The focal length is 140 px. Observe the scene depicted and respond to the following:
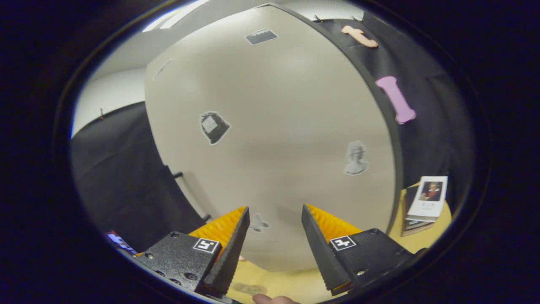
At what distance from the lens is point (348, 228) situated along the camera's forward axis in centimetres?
8.1

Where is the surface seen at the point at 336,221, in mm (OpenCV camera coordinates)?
(57, 65, 95)

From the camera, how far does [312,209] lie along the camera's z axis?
0.403 ft

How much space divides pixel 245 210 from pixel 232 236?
0.160ft

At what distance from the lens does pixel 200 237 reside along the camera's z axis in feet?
0.239

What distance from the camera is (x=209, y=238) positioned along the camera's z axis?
74 mm

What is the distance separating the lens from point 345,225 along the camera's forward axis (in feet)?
0.284

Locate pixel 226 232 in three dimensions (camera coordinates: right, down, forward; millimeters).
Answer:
(-34, 68, 86)

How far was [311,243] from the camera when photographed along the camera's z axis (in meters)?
0.091

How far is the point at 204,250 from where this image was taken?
0.173 ft

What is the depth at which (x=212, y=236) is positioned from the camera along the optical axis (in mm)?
77

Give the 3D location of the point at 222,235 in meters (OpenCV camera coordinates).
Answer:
(-0.036, 0.068, 0.080)

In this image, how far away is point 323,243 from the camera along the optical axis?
6.8 cm
